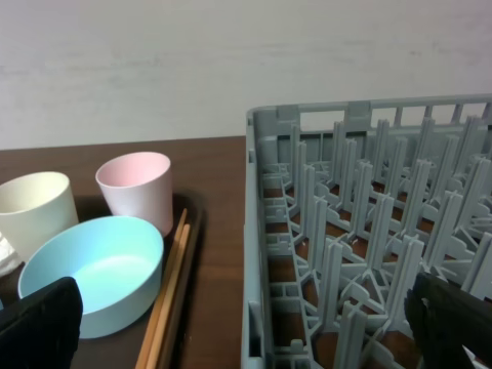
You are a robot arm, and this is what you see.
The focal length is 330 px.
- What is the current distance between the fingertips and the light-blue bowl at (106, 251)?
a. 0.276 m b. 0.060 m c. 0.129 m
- a.
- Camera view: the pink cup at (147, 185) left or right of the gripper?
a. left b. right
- a.
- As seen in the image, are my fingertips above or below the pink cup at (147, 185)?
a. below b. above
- a.
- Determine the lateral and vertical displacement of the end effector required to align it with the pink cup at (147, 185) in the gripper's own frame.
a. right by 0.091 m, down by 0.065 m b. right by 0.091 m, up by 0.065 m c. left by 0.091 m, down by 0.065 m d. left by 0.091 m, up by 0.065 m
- c.
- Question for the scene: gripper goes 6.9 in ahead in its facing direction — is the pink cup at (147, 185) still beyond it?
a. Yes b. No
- a.
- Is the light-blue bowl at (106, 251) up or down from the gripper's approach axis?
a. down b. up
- a.
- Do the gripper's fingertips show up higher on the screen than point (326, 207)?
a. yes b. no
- b.
